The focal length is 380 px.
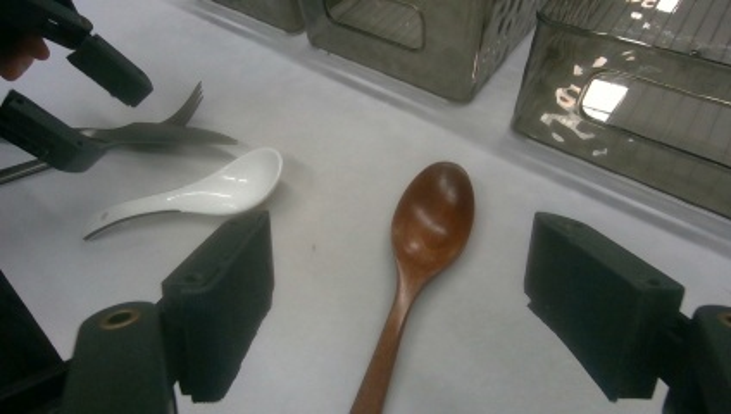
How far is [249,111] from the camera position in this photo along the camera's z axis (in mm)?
280

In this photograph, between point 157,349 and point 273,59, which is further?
point 273,59

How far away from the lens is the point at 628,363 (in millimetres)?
69

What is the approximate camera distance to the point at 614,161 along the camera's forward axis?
206mm

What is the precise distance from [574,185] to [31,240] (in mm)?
337

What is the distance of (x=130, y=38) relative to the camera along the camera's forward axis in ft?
1.156

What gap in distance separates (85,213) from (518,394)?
0.904ft

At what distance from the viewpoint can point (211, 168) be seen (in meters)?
0.254

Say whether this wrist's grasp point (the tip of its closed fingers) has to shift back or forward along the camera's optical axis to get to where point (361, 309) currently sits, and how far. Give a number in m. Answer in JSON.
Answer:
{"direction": "forward", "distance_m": 0.078}

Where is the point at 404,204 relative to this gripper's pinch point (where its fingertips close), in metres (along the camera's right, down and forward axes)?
(0.013, -0.011, 0.090)

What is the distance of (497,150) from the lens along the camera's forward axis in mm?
234

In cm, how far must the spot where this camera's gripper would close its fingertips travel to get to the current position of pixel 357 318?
9.0

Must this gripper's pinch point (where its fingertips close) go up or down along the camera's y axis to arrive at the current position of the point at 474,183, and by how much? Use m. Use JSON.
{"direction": "up", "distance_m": 0.023}

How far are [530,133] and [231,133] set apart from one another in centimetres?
20.2

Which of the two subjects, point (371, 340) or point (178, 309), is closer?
point (178, 309)

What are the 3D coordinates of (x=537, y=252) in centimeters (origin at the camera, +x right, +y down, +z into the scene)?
(4.4, 1.1, 9.4)

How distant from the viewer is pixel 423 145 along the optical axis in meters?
0.243

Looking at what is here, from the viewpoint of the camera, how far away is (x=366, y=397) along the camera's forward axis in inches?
6.38

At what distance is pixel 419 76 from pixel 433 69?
1.4 centimetres

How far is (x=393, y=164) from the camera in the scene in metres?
0.237

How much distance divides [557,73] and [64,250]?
0.304 m

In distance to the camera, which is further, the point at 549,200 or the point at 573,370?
the point at 549,200

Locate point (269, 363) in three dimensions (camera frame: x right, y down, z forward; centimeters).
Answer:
(-4.6, 7.5, 18.1)

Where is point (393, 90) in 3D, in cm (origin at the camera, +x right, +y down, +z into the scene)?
(2.2, -8.7, 27.3)

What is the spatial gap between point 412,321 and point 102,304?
0.565 ft

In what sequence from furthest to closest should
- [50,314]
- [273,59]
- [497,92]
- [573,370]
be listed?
[273,59], [497,92], [50,314], [573,370]

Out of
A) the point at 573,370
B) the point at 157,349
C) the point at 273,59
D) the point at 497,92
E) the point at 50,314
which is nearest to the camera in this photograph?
the point at 157,349
